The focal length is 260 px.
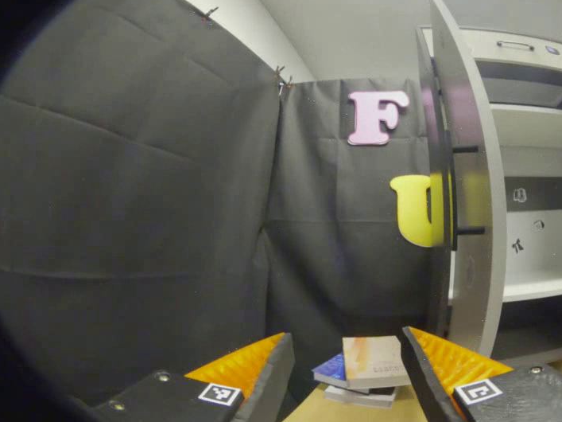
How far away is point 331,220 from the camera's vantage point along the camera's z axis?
1.001 m

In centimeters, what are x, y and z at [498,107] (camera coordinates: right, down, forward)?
(48.3, -28.2, 37.9)

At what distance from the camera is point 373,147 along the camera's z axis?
3.177 feet

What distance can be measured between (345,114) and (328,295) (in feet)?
2.920

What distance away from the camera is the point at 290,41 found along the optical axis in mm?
2360

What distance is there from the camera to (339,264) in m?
0.960

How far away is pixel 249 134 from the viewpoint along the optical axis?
106.8 centimetres

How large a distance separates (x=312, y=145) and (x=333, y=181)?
0.224 meters

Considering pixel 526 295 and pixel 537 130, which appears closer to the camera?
pixel 526 295

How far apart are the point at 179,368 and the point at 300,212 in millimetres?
834

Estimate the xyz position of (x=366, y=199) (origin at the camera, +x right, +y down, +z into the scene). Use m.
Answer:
(0.333, -0.051, 0.948)

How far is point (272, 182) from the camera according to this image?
1.147 meters

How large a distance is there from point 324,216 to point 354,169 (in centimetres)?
25.3

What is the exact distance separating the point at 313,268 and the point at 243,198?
42.6 cm

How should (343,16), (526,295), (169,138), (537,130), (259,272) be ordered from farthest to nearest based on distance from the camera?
(343,16)
(259,272)
(169,138)
(537,130)
(526,295)

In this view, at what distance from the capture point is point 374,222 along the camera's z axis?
919 millimetres

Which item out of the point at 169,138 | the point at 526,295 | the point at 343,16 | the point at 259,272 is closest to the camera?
the point at 526,295

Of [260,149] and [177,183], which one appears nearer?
[177,183]

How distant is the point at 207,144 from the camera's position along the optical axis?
0.870m

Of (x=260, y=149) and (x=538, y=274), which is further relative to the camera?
(x=260, y=149)

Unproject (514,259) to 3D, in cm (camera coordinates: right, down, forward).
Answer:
(65.9, 17.3, 48.9)

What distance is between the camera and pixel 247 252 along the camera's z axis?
994 mm

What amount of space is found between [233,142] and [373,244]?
0.712m
